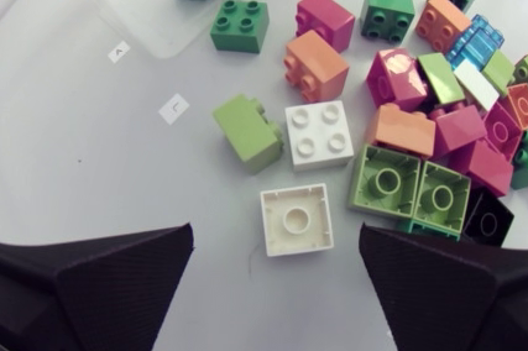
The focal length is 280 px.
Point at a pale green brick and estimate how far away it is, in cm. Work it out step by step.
Position in the image: (247, 131)
Edge pixels: (230, 144), (267, 119)
Size in the image = √((267 - 230)² + (144 - 119)²) = 45 px
Real size ≈ 2.1 cm
Distance = focal length × real size / size in the image = 280 × 2.1 / 45 = 13.1 cm
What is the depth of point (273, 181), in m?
0.157
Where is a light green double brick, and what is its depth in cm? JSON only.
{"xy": [411, 187], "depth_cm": 13.0}
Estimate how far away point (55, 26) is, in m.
0.217
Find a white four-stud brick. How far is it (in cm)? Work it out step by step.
Position in the image: (319, 134)
Edge pixels: (315, 104), (324, 166)
Size in the image = √((324 - 315)² + (166 - 104)²) = 63 px
Real size ≈ 3.3 cm
Distance = focal length × real size / size in the image = 280 × 3.3 / 63 = 14.7 cm
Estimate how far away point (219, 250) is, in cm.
15.0
